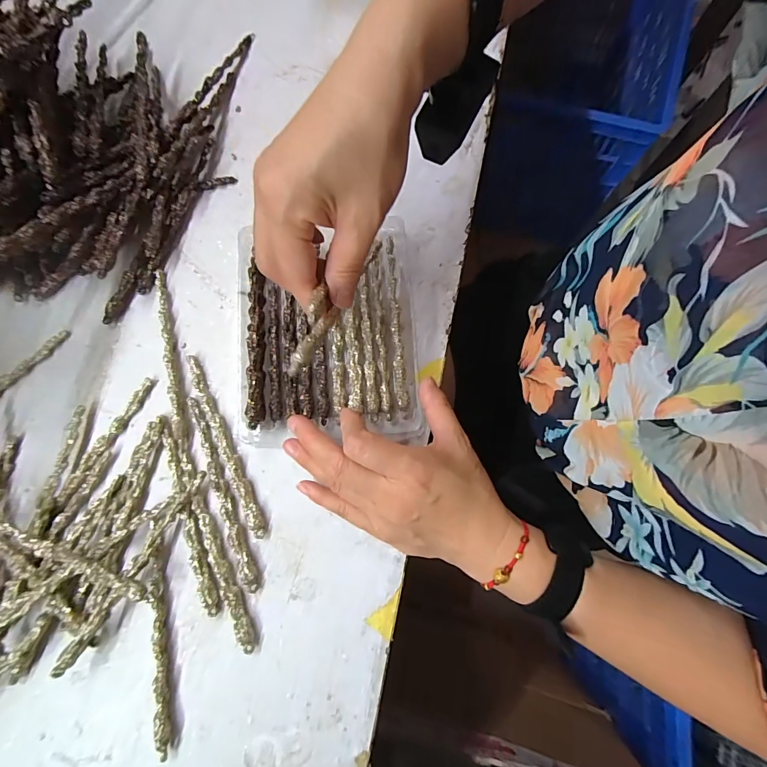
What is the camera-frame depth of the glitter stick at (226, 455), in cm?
30.9
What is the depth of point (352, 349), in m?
0.313
